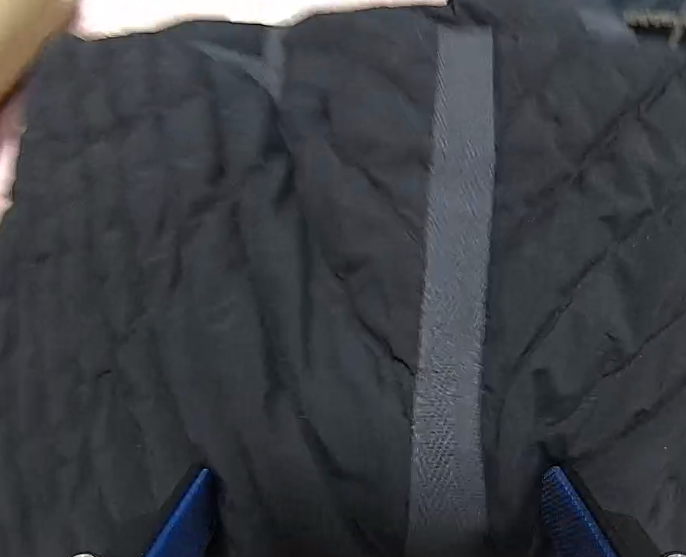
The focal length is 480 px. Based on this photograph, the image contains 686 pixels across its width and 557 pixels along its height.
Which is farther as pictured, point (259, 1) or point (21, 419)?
point (259, 1)

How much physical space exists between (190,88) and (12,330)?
11.3 cm

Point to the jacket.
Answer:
[263,238]

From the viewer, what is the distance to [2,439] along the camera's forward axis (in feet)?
0.45

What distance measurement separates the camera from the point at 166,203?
145mm

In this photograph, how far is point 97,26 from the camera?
1.507ft

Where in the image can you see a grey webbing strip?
(453, 268)

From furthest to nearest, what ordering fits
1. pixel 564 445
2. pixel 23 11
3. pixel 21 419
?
pixel 23 11, pixel 21 419, pixel 564 445

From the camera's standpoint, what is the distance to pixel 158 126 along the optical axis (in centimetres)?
15.6

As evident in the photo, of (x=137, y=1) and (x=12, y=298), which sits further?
(x=137, y=1)

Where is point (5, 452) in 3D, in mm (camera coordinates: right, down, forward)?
(-123, 57, 134)

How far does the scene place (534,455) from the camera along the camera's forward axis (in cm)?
10.0

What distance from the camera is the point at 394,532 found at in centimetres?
9.9

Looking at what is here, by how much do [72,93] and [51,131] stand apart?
0.062 feet

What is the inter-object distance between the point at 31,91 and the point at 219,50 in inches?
4.19

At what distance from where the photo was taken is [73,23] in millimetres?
486

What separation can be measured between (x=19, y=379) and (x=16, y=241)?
0.06 metres

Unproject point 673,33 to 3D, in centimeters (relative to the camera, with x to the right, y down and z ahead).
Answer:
(55.6, -45.5, 61.5)

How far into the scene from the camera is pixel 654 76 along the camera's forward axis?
10.1cm
